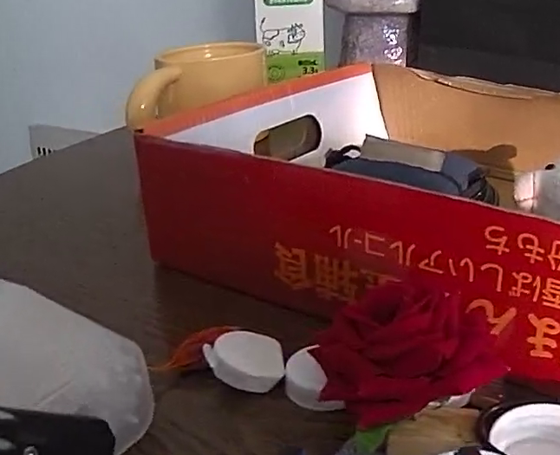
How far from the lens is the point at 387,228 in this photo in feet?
0.770

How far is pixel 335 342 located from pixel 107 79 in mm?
1053

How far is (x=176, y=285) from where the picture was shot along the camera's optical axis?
12.45 inches

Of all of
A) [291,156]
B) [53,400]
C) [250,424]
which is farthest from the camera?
[291,156]

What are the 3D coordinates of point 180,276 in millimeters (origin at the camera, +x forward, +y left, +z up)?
(324, 50, -24)

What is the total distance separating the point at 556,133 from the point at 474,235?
229 millimetres

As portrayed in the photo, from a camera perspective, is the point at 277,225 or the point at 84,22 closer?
the point at 277,225

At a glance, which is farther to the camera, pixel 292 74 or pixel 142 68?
pixel 142 68

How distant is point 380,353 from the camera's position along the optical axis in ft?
0.602

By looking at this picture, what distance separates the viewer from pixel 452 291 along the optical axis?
22.7 centimetres

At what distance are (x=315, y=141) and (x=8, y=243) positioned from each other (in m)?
0.208

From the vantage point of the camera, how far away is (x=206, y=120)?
0.344m

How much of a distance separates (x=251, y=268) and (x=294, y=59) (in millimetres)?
435

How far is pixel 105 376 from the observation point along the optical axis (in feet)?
0.632

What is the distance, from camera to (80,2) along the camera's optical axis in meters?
1.123

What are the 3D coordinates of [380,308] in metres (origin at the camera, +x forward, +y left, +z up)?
(0.198, -0.031, -0.025)

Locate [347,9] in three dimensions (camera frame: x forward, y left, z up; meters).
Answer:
(0.659, -0.065, 0.234)

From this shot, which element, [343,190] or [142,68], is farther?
[142,68]

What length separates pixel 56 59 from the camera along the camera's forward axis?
122.3cm

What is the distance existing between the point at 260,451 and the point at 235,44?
1.438 feet

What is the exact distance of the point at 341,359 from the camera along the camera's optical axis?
7.42 inches

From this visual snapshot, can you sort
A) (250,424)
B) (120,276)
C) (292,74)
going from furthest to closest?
(292,74) → (120,276) → (250,424)

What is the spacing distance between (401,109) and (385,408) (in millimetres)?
326
